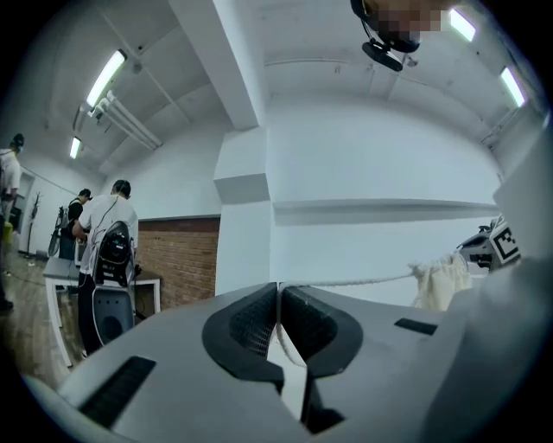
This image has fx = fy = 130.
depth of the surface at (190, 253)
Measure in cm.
Approx. 120.7cm
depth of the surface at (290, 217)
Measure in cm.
Approx. 111.4cm
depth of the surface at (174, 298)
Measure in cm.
Approx. 111.4cm
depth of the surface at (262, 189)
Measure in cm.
Approx. 93.0cm
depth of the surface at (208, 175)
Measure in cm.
Approx. 125.7cm
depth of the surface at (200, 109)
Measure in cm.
Approx. 155.4cm
